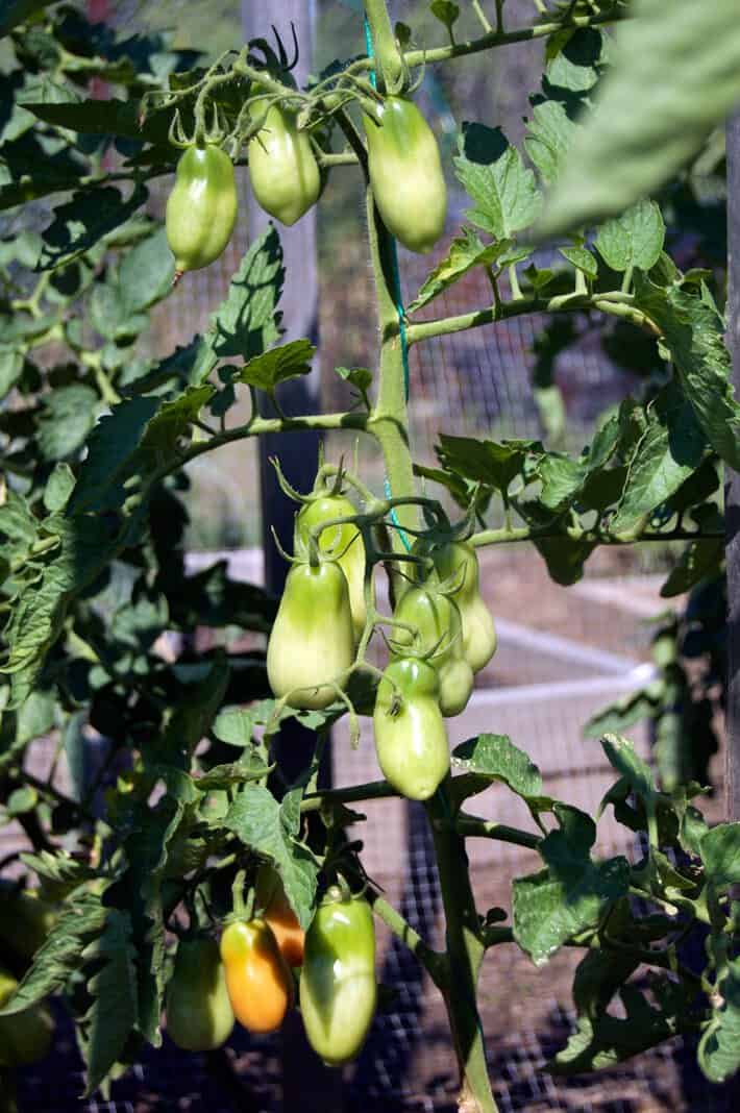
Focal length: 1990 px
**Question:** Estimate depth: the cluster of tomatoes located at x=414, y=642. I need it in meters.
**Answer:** 0.777

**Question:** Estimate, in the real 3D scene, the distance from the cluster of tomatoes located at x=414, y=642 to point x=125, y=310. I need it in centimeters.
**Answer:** 46.3

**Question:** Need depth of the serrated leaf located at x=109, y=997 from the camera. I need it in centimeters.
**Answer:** 85.8

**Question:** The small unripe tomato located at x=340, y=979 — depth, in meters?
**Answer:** 0.829

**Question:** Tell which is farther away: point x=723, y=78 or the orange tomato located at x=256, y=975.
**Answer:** orange tomato located at x=256, y=975

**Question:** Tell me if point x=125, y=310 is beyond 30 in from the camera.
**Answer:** yes

